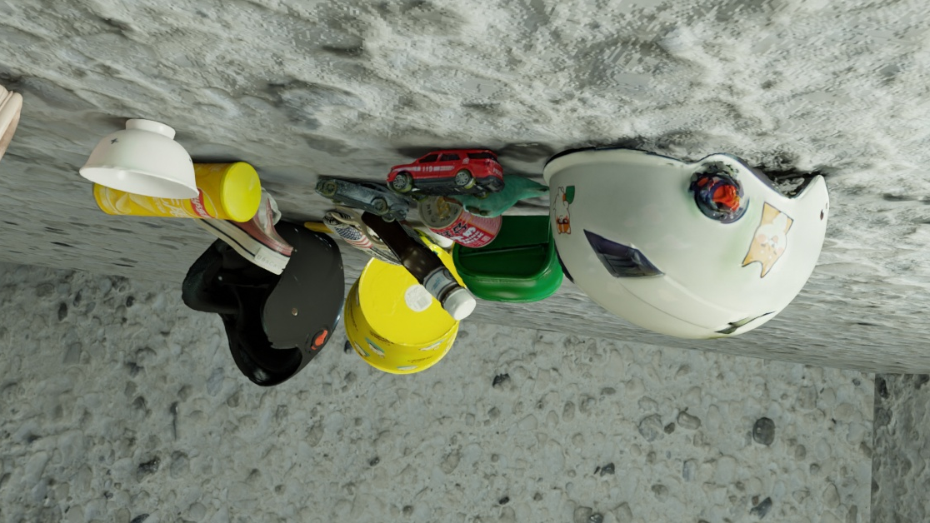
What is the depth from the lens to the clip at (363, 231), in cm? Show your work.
Edge pixels: (324, 217), (397, 256)
Actual size across the line of sight: about 11.8 cm
Size in the image = sqrt((397 - 324)^2 + (256 - 217)^2) = 83 px
Focal length: about 760 px
Depth = focal length * actual size / size in the image = 760 * 11.8 / 83 = 108.0 cm
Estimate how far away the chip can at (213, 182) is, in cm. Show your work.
Edge pixels: (92, 190), (261, 190)
Actual size across the line of sight: about 21.0 cm
Size in the image = 261 - 92 = 169 px
Depth = focal length * actual size / size in the image = 760 * 21.0 / 169 = 94.4 cm
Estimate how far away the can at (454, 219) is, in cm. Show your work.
Edge pixels: (417, 205), (498, 233)
Actual size across the line of sight: about 9.9 cm
Size in the image = sqrt((498 - 417)^2 + (233 - 205)^2) = 86 px
Depth = focal length * actual size / size in the image = 760 * 9.9 / 86 = 87.5 cm
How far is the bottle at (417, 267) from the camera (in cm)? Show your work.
Edge pixels: (367, 212), (468, 316)
Actual size across the line of sight: about 18.8 cm
Size in the image = sqrt((468 - 367)^2 + (316 - 212)^2) = 145 px
Depth = focal length * actual size / size in the image = 760 * 18.8 / 145 = 98.5 cm
